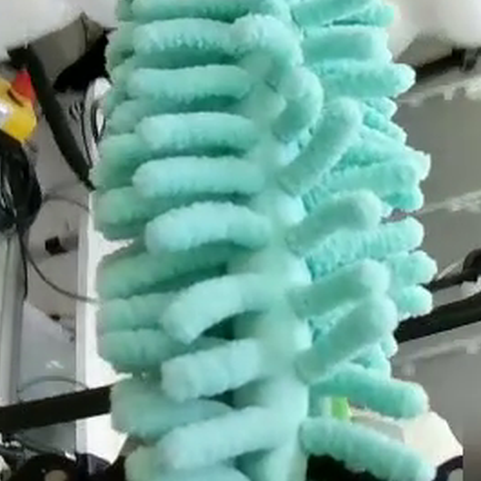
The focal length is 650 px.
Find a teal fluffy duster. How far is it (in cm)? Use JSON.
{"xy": [258, 176], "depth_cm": 10.6}
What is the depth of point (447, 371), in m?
2.322
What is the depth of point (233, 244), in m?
0.103
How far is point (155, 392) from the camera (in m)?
0.096
